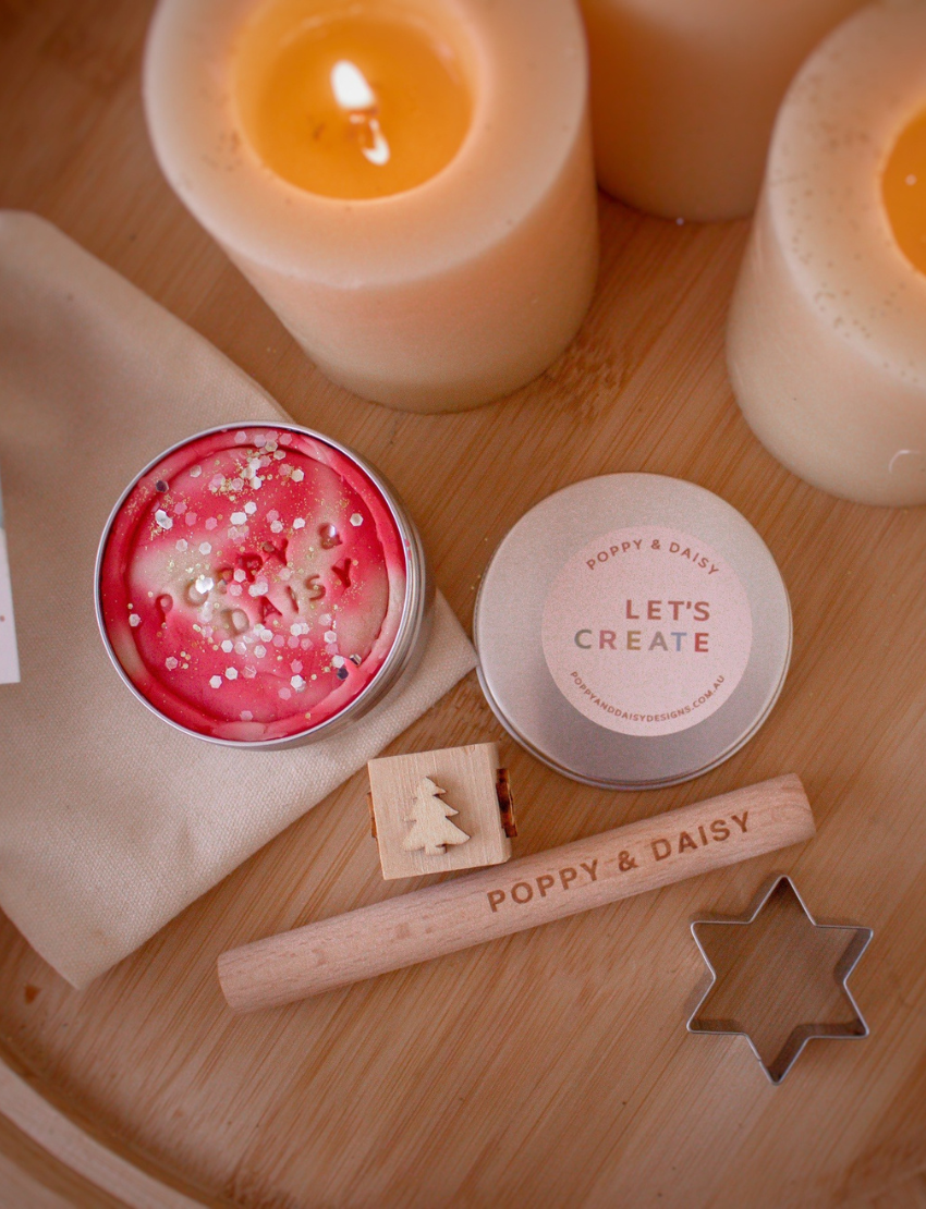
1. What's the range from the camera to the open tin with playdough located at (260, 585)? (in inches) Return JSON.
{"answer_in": 13.4}
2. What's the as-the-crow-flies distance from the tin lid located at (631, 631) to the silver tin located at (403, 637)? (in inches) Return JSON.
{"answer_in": 2.3}
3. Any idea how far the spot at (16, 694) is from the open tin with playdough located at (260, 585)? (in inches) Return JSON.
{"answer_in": 2.9}
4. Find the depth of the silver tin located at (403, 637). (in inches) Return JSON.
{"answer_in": 13.1}
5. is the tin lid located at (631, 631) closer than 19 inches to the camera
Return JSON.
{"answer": true}
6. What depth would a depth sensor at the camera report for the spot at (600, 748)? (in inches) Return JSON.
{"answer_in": 13.4}
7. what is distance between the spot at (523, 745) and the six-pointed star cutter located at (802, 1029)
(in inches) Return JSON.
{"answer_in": 3.9}
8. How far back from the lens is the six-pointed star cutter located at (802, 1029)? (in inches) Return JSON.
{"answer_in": 13.4}
